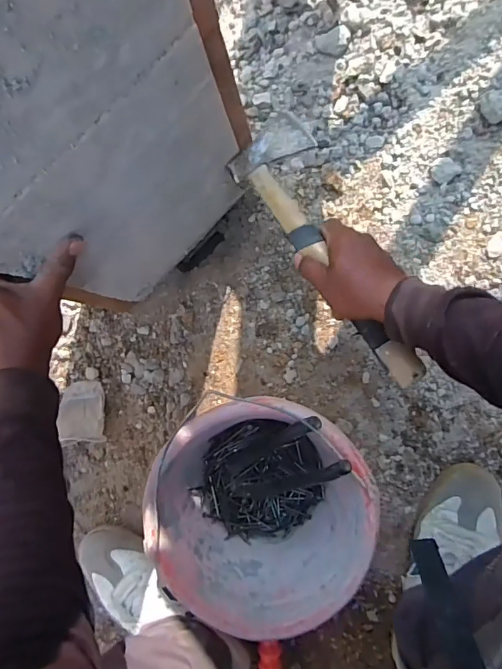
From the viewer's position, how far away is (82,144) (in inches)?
12.86

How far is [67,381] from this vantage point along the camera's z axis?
70.9 cm

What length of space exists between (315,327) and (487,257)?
0.234m

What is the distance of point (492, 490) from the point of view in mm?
573

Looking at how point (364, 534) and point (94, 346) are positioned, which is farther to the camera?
point (94, 346)

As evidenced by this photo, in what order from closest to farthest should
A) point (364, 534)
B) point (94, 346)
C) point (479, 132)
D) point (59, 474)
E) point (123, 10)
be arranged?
point (123, 10) → point (59, 474) → point (364, 534) → point (479, 132) → point (94, 346)

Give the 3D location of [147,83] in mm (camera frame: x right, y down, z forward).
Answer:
(-73, -178, 329)

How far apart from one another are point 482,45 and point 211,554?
73.9 cm

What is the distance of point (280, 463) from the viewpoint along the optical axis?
613 millimetres

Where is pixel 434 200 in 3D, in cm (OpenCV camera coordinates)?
(23.9, -17.5, 60.5)

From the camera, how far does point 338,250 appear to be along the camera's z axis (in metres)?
0.453

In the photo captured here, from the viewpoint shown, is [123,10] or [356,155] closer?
[123,10]

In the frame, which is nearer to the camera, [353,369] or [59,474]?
[59,474]

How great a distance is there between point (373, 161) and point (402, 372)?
0.340 m

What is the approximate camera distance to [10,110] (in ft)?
0.845

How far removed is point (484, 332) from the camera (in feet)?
1.133

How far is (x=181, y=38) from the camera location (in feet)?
1.055

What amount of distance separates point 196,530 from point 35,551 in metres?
0.245

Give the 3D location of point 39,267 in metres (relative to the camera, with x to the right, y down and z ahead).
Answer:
(-0.183, -0.058, 0.402)

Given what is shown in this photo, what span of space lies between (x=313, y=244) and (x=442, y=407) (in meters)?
0.284

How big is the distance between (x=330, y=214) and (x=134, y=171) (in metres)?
0.320

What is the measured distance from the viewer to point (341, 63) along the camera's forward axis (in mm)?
650

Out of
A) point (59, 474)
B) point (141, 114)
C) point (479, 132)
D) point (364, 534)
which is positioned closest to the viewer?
point (141, 114)
